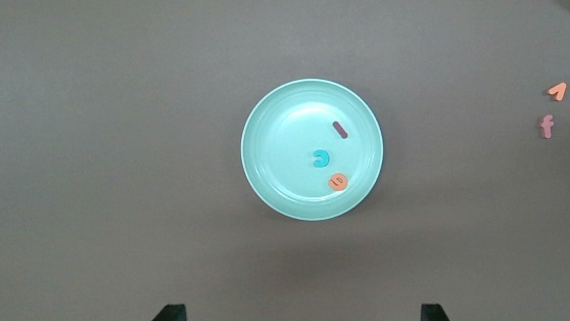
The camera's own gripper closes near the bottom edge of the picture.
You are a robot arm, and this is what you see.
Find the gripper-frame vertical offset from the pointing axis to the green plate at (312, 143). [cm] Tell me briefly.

5.4cm up relative to the gripper axis.

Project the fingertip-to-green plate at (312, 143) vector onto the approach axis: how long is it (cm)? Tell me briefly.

About 40.9cm.

